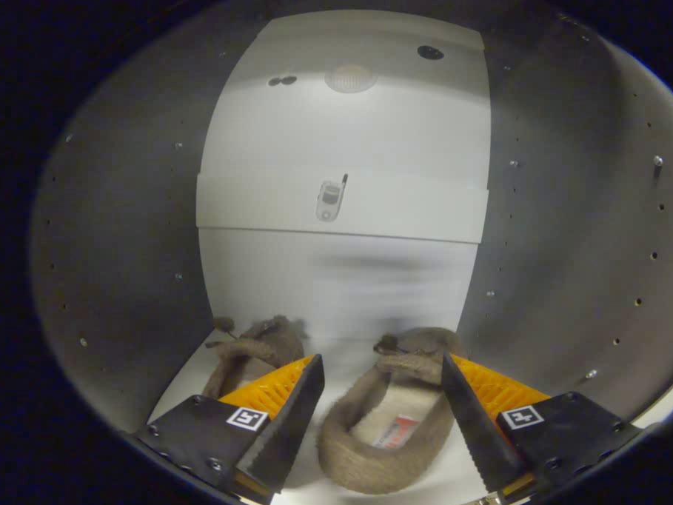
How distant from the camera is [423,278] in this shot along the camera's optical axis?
26.6cm

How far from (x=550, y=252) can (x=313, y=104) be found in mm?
293

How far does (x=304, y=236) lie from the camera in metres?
0.268

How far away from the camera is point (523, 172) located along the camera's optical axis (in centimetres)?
15.6

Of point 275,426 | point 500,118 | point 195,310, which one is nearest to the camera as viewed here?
point 275,426

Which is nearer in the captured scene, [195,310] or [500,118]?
[500,118]

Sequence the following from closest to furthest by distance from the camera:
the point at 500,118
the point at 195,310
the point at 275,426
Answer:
the point at 275,426 → the point at 500,118 → the point at 195,310

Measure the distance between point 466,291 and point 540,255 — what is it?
0.446 ft

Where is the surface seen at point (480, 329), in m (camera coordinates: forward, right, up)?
(0.216, 0.151, -0.096)

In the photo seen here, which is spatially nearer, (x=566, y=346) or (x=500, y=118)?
(x=566, y=346)

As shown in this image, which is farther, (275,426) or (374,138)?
(374,138)

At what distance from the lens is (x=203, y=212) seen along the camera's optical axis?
267mm

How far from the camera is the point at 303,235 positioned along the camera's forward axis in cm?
26.8

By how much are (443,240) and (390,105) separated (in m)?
0.193

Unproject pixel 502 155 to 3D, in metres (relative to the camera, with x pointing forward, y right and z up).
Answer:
(0.188, 0.163, 0.121)

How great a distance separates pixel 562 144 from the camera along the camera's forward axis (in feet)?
0.329

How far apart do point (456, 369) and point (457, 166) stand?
23.8 cm

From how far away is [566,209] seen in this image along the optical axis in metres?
0.106

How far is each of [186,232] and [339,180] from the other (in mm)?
193

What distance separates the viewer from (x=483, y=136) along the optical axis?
22.1cm

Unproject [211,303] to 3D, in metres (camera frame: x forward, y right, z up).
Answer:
(0.303, -0.180, -0.077)

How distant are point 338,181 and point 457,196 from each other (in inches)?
5.17

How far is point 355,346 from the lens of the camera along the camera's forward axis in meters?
0.279
